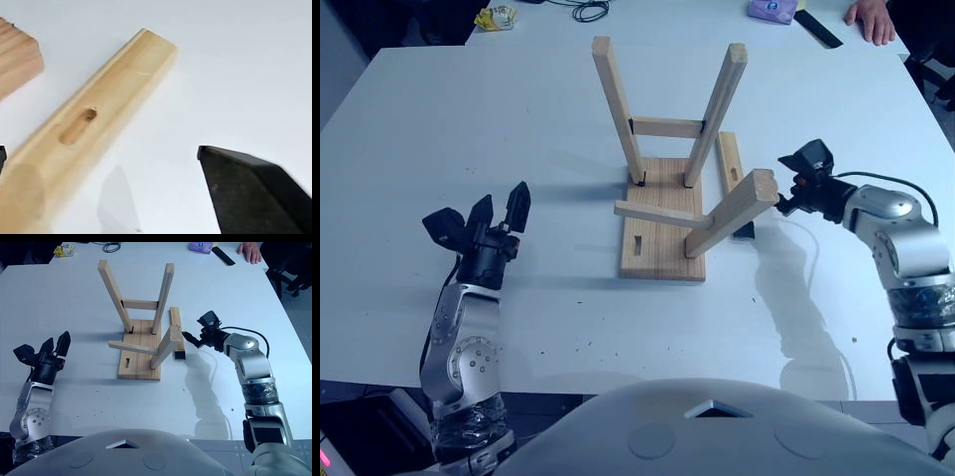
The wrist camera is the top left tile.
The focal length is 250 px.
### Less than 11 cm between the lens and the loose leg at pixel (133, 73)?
no

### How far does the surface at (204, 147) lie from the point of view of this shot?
10.3 cm

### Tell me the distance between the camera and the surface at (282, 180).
7.2 cm

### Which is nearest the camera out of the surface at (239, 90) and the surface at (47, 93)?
the surface at (47, 93)

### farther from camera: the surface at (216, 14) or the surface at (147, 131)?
the surface at (216, 14)

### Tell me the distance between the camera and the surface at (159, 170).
16.4 cm

